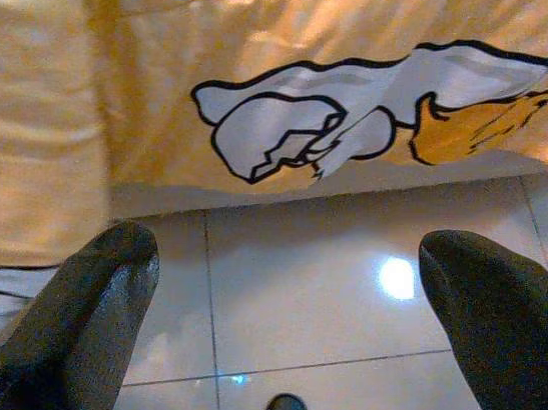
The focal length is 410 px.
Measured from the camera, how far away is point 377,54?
0.885 ft

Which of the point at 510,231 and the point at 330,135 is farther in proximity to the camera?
the point at 510,231

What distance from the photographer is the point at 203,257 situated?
66.6 centimetres

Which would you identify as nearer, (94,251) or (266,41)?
(94,251)

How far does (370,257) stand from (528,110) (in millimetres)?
348

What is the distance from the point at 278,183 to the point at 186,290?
0.33m

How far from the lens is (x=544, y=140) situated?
1.413 feet

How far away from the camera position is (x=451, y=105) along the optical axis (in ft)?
1.14

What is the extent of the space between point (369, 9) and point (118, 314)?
232mm

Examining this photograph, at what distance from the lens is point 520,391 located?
0.07 meters

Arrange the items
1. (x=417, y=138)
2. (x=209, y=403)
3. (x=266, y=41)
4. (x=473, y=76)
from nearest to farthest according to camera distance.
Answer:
(x=266, y=41) < (x=473, y=76) < (x=417, y=138) < (x=209, y=403)

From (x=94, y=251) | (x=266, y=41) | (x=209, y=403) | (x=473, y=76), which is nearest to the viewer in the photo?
(x=94, y=251)

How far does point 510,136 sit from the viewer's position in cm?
43.0

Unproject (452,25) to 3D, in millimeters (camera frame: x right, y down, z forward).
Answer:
(117, -119, 270)

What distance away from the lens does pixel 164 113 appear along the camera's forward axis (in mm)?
309

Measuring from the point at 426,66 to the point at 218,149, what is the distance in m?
0.18

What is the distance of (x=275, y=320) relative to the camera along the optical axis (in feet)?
2.11

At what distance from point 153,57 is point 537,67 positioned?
28.3 centimetres

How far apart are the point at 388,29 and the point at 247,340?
0.51m

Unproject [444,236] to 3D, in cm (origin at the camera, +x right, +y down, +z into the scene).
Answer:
(4.0, 0.7, 9.7)

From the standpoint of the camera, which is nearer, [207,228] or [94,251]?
[94,251]

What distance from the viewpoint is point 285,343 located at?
635 mm

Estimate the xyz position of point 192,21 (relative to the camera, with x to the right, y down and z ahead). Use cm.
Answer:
(-4.9, -11.0, 23.8)
